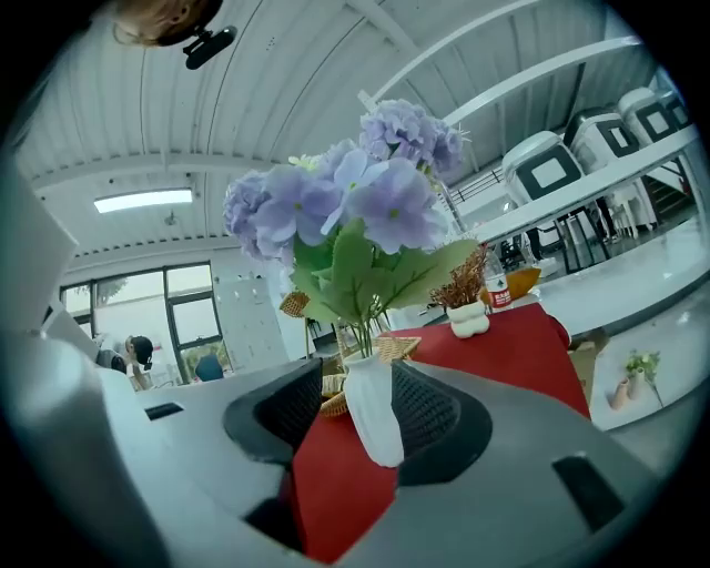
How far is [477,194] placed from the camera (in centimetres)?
387.1

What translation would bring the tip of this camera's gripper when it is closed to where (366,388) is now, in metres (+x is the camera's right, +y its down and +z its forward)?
(0.016, 0.041, 0.025)

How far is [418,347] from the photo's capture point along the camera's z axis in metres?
0.416

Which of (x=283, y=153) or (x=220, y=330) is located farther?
(x=220, y=330)

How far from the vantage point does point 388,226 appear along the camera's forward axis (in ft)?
0.249

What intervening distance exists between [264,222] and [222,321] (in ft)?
9.471

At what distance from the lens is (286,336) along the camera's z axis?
270.3 cm

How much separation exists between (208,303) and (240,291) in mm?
942

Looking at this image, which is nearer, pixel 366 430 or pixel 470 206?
pixel 366 430

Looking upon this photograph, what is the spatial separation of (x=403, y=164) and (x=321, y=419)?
33.6cm

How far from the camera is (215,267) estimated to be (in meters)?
2.617

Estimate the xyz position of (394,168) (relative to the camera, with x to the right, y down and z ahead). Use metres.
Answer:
(0.018, -0.051, 0.067)

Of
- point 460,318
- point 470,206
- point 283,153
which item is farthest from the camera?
point 470,206

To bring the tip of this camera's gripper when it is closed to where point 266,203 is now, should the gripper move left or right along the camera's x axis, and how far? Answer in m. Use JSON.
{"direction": "left", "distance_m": 0.041}

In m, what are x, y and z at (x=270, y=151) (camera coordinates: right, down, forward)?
(-0.996, -1.508, 1.544)

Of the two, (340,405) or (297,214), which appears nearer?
(297,214)

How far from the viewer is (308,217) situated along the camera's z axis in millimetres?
87

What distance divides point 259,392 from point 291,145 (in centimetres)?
232.9

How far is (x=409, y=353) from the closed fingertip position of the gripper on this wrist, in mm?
240

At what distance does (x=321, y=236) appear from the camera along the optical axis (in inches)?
3.57

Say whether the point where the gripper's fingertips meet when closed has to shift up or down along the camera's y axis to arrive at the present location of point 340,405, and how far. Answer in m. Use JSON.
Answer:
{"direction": "down", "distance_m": 0.125}

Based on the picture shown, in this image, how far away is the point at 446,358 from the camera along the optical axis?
0.300m

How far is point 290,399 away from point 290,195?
0.105 meters

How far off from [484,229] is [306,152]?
2.176 m

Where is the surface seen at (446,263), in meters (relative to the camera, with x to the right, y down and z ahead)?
(0.054, -0.010, 0.093)

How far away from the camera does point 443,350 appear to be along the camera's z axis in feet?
1.138

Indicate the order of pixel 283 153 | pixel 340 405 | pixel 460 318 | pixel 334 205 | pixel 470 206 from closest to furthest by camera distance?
pixel 334 205
pixel 340 405
pixel 460 318
pixel 283 153
pixel 470 206
